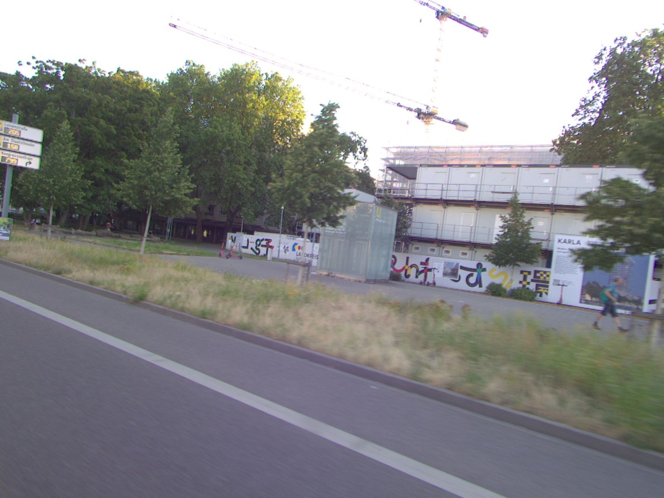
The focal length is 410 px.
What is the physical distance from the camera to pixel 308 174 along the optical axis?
476 inches

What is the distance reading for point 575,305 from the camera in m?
23.9

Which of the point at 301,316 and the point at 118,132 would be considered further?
the point at 118,132

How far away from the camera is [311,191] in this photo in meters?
11.8

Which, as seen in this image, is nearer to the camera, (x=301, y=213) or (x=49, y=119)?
(x=301, y=213)

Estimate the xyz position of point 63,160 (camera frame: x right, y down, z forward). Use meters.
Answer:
(-14.40, -4.56, 22.66)

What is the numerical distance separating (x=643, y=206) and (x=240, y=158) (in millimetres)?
47933

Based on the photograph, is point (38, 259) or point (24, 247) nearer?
point (38, 259)

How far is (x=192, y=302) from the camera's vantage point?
27.8 feet

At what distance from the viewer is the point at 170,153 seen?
60.8ft

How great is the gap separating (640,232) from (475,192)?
77.9 ft

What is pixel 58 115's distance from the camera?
34553mm

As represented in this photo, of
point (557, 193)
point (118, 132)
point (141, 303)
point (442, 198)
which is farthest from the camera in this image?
point (118, 132)

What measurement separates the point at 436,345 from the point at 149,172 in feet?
48.5

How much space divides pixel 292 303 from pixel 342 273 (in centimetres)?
1453

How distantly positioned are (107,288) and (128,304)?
4.97 ft

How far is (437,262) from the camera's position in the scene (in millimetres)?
29124

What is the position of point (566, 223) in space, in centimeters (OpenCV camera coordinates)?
(1515, -158, 2600)

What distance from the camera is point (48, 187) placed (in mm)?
22253

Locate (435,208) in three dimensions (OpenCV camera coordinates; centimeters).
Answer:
(793, -298, 3101)

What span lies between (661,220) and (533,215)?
21027 millimetres

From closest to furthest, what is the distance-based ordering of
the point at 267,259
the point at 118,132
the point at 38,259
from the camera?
the point at 38,259 → the point at 267,259 → the point at 118,132

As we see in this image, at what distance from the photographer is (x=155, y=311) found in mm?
8293
